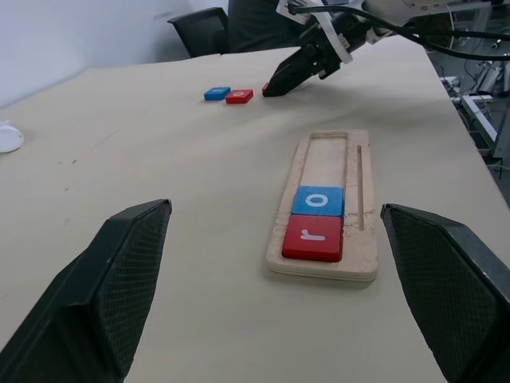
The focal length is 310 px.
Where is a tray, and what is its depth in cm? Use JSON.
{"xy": [367, 239], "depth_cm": 17.5}
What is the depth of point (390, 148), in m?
0.264
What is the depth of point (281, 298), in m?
0.163
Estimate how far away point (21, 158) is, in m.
0.401
